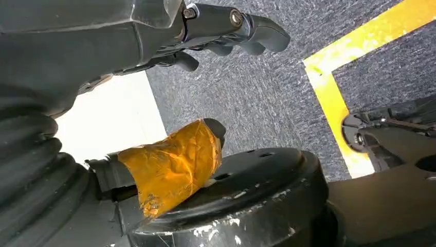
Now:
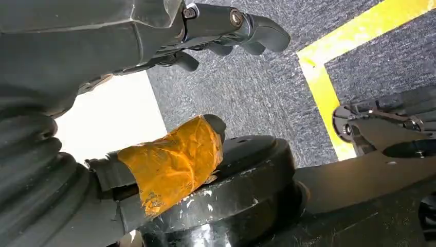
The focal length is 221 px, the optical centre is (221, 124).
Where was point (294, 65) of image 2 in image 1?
[300, 73]
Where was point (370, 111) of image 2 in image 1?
[383, 119]
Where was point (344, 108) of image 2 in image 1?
[354, 117]
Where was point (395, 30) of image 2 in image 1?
[405, 36]
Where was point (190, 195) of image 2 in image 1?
[213, 224]
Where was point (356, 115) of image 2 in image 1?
[367, 123]
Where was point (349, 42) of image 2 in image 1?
[358, 50]
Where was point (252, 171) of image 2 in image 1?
[287, 193]
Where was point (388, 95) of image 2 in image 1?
[400, 103]
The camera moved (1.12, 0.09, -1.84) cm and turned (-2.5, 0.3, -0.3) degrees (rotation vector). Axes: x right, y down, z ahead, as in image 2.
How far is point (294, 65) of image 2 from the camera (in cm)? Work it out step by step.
In image 1: (300, 73)
Lens distortion: small
Corrected for the turn = (300, 73) rotated by (2.5, -0.3, 0.3) degrees = (300, 63)
Disparity in x = 300 - 294 = 6 px, too small to triangulate
Depth ~ 66.1 cm
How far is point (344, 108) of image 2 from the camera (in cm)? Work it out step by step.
In image 1: (354, 117)
Lens distortion: small
Corrected for the turn = (354, 117) rotated by (2.5, -0.3, 0.3) degrees = (353, 108)
Disparity in x = 353 - 344 = 9 px, too small to triangulate
Depth ~ 57.8 cm
